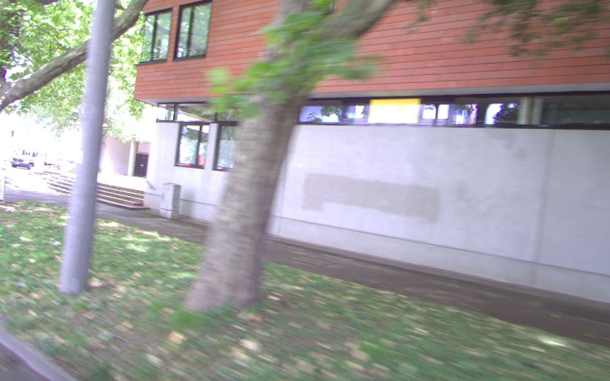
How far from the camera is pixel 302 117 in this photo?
3.46 m

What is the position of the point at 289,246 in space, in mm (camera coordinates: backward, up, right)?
(-9651, -1420, -393)

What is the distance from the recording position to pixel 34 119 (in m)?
24.2

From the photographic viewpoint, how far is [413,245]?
8765 mm

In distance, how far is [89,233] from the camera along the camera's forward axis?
386 cm

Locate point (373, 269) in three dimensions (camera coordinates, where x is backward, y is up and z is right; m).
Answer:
(-7.81, -1.62, 1.47)

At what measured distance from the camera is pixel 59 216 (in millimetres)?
9172

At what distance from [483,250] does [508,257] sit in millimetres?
496

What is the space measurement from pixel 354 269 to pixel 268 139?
196 inches

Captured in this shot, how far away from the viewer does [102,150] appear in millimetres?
3921

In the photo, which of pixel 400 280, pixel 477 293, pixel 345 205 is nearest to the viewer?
pixel 477 293

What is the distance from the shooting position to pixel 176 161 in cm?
1369

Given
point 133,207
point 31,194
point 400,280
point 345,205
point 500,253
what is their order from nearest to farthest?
point 400,280, point 500,253, point 345,205, point 133,207, point 31,194

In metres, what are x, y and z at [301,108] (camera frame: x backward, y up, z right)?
(-3.44, 0.73, -0.03)

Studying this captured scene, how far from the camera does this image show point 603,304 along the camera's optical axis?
21.9ft

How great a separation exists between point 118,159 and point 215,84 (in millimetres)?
41126

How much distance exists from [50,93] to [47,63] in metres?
7.32

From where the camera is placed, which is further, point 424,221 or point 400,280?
point 424,221

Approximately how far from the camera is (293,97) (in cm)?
334

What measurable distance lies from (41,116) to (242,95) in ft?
92.3

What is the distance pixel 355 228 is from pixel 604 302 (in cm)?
526

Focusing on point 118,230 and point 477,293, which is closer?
point 477,293

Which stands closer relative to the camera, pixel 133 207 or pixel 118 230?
pixel 118 230
